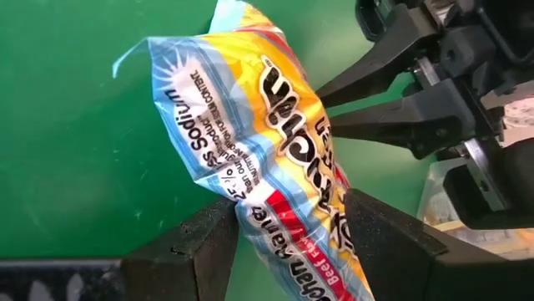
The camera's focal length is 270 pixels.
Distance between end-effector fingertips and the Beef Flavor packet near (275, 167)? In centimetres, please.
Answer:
1.7 cm
